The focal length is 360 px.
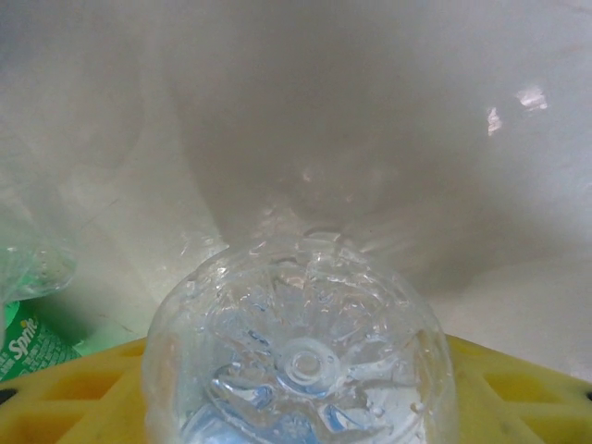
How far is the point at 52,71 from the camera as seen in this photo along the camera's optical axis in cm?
7.8

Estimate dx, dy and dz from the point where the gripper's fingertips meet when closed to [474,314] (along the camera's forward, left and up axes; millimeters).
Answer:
(10, -51, 7)

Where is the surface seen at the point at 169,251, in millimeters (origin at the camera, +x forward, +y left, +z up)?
(105, 36, -8)

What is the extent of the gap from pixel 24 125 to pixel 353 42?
0.258 ft

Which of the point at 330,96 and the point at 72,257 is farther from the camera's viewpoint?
the point at 72,257

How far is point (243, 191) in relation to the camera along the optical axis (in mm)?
90

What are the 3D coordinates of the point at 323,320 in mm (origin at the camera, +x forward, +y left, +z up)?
(78, -6, -21)

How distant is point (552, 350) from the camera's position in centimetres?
10.9

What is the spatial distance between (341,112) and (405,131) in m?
0.01

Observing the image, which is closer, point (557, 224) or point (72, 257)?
point (557, 224)

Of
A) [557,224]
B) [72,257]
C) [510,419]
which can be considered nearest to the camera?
[510,419]

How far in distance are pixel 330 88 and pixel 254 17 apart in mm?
19

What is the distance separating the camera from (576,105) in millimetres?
69

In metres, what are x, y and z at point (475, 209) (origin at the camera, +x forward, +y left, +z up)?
(0.085, -0.043, 0.003)

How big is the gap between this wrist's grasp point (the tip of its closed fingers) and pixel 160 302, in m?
0.05

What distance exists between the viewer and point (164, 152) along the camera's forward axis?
0.09m

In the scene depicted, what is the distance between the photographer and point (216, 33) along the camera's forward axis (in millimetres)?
70

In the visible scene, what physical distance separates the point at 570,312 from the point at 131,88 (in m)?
0.13

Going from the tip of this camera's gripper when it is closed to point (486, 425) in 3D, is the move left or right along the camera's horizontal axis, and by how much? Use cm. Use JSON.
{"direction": "right", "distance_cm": 3.0}

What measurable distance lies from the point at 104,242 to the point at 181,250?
0.02m

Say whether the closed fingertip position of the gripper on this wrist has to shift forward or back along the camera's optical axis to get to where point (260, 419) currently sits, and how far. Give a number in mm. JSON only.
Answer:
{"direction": "back", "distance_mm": 23}

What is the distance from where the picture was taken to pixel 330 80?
2.84 inches

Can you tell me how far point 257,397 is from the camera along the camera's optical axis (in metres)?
0.07

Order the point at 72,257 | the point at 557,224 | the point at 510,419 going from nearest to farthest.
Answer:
the point at 510,419 → the point at 557,224 → the point at 72,257

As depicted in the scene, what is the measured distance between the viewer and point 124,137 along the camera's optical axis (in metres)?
0.09
